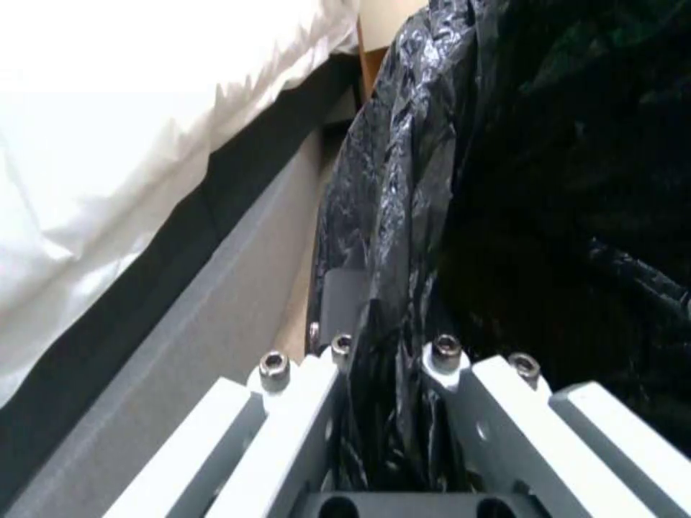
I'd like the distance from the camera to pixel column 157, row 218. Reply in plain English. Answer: Close to 41.8 cm.
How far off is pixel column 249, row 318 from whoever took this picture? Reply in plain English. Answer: Maybe 59.3 cm.
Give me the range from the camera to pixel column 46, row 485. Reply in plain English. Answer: The depth is 32.8 cm.
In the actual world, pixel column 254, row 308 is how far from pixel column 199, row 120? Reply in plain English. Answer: Roughly 25.7 cm.
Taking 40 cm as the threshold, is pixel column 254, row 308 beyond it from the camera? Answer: yes
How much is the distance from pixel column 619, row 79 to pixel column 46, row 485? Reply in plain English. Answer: Around 48.7 cm, point to point.
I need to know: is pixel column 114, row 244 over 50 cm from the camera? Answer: no
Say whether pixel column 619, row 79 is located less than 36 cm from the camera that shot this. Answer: yes
